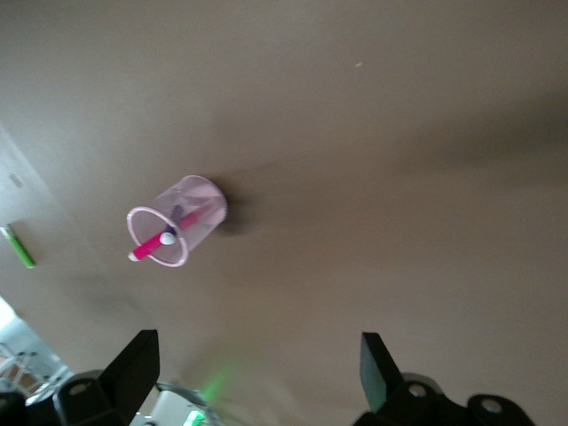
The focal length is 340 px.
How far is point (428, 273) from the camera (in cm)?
40.3
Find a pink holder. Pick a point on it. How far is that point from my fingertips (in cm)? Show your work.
Where the fingertips would meet: pixel (263, 339), depth ≈ 16.4 cm
Pink holder: pixel (198, 206), depth ≈ 45.0 cm
Ahead = object depth - fingertip depth = 45.0 - 16.4 = 28.6 cm
Right of the fingertips ≈ -10.4 cm
Down from the fingertips ≈ -7.0 cm
Straight-line distance = √(ahead² + right² + down²) = √(28.6² + (-10.4)² + (-7.0)²) = 31.2 cm
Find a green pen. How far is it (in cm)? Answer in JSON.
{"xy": [17, 246], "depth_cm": 85.8}
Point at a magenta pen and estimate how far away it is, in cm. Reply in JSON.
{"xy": [153, 246], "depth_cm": 42.9}
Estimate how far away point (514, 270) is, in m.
0.356
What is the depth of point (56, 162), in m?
0.604
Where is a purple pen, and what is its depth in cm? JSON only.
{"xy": [177, 214], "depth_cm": 42.0}
